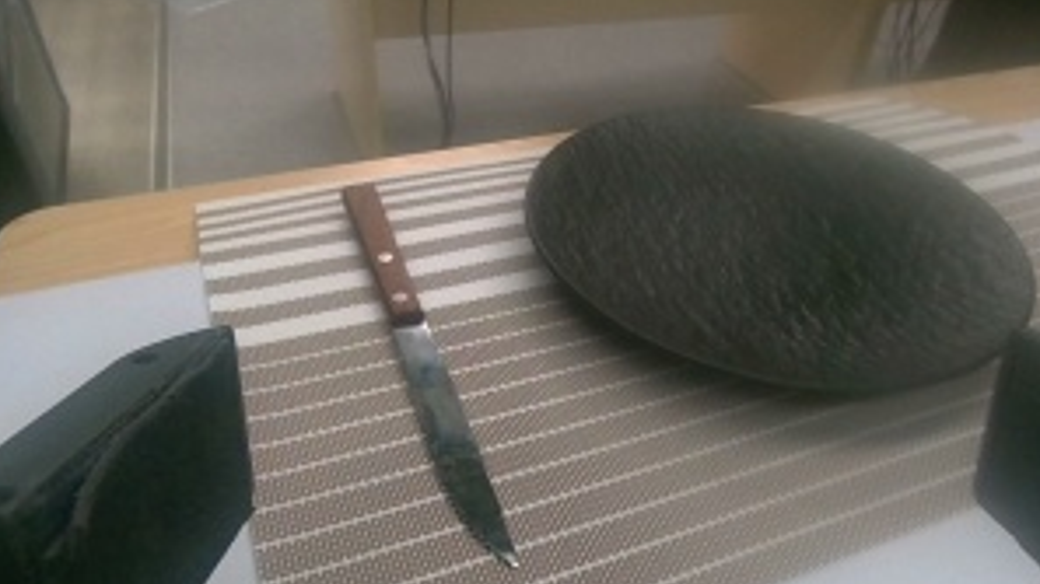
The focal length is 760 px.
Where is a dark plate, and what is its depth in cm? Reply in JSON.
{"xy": [779, 239], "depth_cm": 33.9}
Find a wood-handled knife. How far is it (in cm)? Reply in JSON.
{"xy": [428, 365], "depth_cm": 27.3}
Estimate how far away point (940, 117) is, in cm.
47.6
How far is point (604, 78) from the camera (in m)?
2.129
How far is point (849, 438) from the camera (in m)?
0.262
